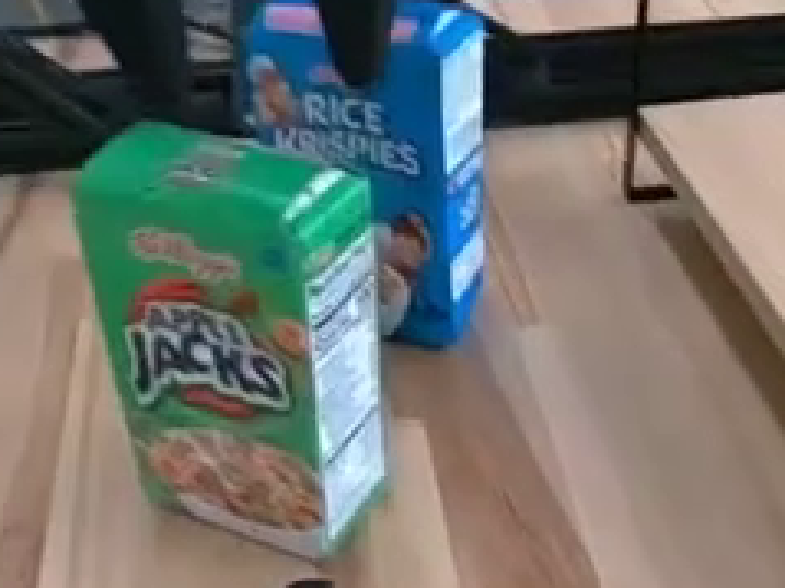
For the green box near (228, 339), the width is 8.2 centimeters.
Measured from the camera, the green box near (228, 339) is 29.7 centimeters away.
